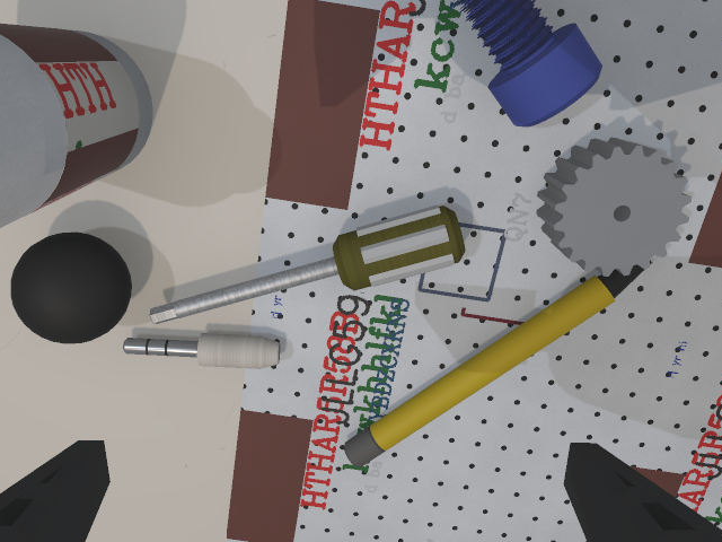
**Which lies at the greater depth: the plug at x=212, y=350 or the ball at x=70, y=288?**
The plug is deeper.

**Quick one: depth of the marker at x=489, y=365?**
Estimated at 23.6 cm.

